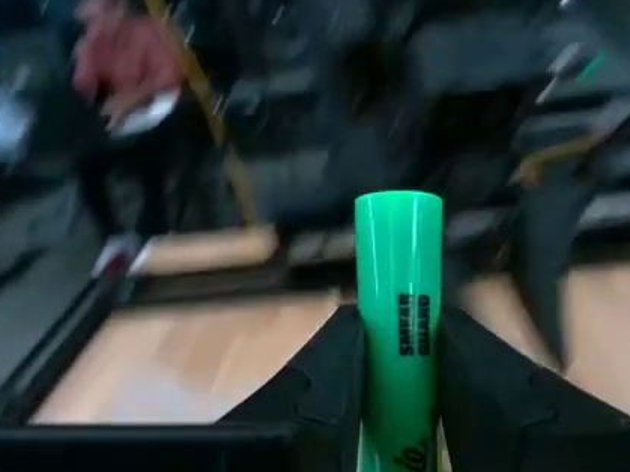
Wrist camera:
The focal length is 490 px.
(1) does the spot at (214, 136) exceed 100 centimeters in distance from the camera
(Y/N)
Solution: Y
(2) Along the viewing direction, how far away is the spot at (354, 391)? Roughly is fine.
Solution: 7 centimeters
(3) In this picture, how far from the camera is the spot at (182, 50)? Roughly is fine.
Solution: 237 centimeters
(4) Can you tell me whether the spot at (41, 239) or the spot at (112, 104) is closer to the camera?
Solution: The spot at (112, 104)
(5) What is the distance between the camera and the spot at (372, 457)? Roughly is fine.
Solution: 9 centimeters
(6) Estimate how far the spot at (354, 391) lies from the spot at (214, 136) in the physical scene. Roughly is fine.
Solution: 230 centimeters
